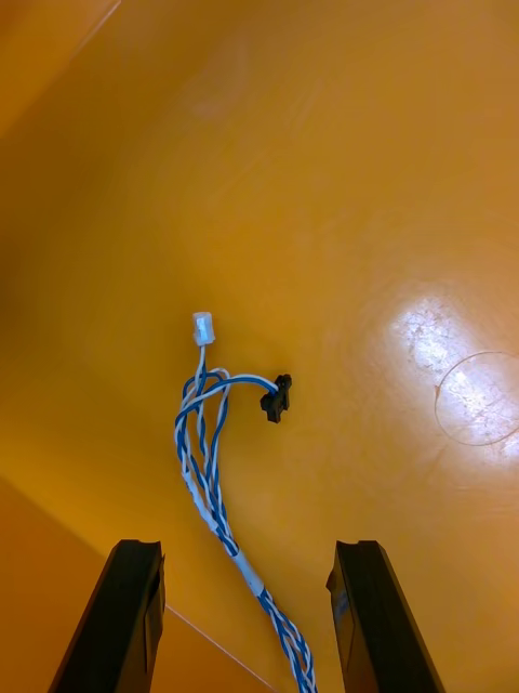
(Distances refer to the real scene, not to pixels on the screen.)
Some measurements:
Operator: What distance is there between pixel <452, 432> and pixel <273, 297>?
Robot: 7.3 centimeters.
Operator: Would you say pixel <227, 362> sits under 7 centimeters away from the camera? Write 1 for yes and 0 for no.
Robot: 0
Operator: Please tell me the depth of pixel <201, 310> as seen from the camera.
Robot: 12.7 centimeters.
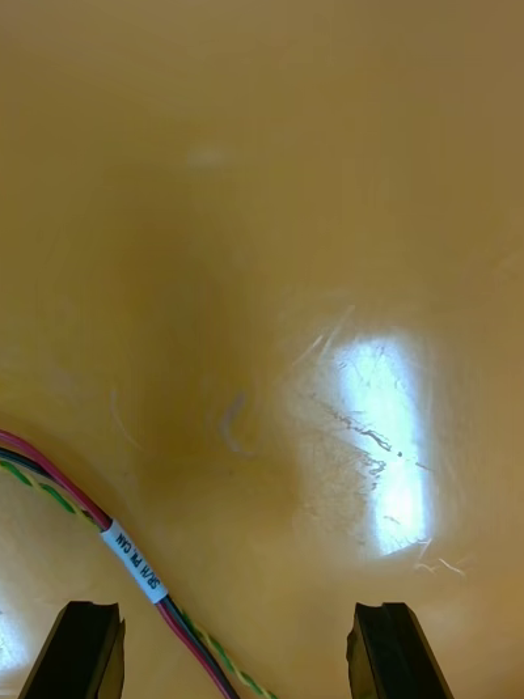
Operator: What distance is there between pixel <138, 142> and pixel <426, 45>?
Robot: 5.7 centimeters.
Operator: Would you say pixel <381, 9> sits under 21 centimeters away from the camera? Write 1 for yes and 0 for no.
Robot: 1
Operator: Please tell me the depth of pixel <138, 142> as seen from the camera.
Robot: 9.6 centimeters.
